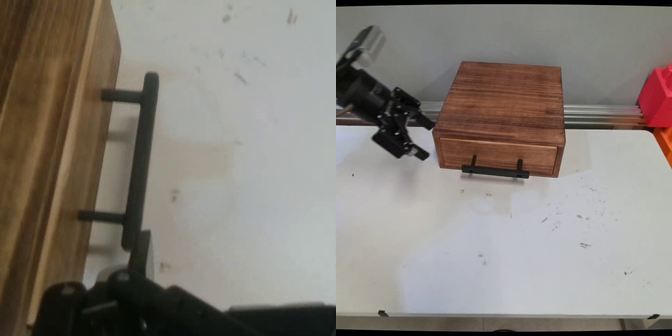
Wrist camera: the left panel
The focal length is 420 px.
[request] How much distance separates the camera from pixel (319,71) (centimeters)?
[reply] The camera sees pixel (319,71) at a depth of 50.0 centimeters.
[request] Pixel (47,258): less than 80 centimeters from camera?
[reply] Yep
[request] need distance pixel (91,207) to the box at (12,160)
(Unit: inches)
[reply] The Euclidean distance from pixel (91,207) to the box at (12,160) measures 4.8 inches.
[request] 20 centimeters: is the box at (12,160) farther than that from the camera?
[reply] Yep
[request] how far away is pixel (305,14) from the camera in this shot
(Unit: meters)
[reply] The range from the camera to pixel (305,14) is 0.532 meters.
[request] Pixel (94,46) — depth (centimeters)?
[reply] Pixel (94,46) appears at a camera distance of 37.7 centimeters.
